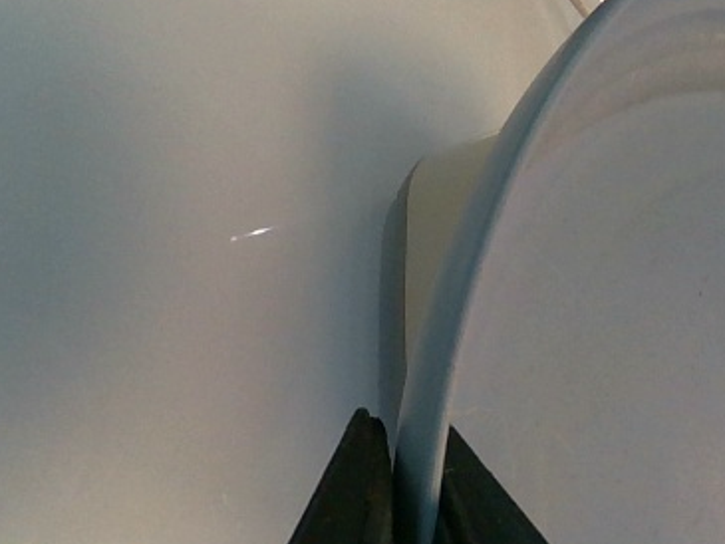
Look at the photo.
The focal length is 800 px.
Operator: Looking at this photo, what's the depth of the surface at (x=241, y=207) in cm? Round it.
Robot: 43 centimeters
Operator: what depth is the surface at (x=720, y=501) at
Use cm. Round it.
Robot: 15 centimeters
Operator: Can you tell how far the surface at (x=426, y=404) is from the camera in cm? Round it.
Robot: 9 centimeters
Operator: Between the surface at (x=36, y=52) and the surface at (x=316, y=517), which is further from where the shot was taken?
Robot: the surface at (x=36, y=52)
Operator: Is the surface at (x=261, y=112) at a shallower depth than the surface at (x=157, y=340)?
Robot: nope
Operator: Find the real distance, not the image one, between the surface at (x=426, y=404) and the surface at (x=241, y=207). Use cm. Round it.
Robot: 35 centimeters
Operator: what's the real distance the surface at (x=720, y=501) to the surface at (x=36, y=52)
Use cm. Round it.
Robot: 35 centimeters
